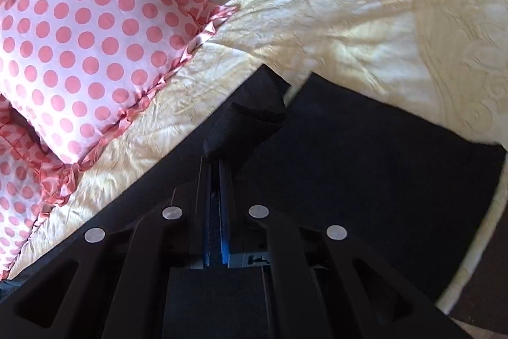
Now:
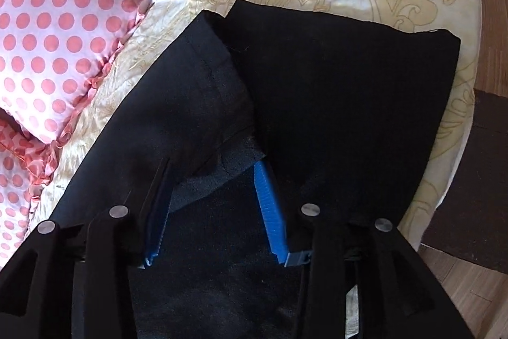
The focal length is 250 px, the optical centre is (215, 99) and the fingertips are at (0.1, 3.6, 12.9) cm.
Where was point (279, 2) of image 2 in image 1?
[353, 85]
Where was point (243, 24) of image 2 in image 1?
[319, 102]
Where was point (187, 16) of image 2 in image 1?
[247, 72]
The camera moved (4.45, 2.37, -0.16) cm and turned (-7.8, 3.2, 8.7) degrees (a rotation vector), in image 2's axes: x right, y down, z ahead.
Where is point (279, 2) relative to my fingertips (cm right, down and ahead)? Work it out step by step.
Match in image 1: (353, 85)
Lens distortion: too large to triangulate
Depth ≈ 17.8 cm
Right of the camera ≈ 5.0 cm
Down from the camera ≈ -7.4 cm
Offset = (right, down, depth) - fingertips = (5.0, -7.4, 17.8) - (0.1, 3.6, 12.9) = (4.9, -11.0, 4.9) cm
If I closed now, would that point be between the fingertips? no
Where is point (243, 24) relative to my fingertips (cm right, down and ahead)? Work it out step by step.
Match in image 1: (319, 102)
Lens distortion: too large to triangulate
Depth ≈ 17.4 cm
Right of the camera ≈ 2.0 cm
Down from the camera ≈ -5.4 cm
Offset = (right, down, depth) - fingertips = (2.0, -5.4, 17.4) - (0.1, 3.6, 12.9) = (1.9, -9.0, 4.5) cm
If I closed now, would that point be between the fingertips? no
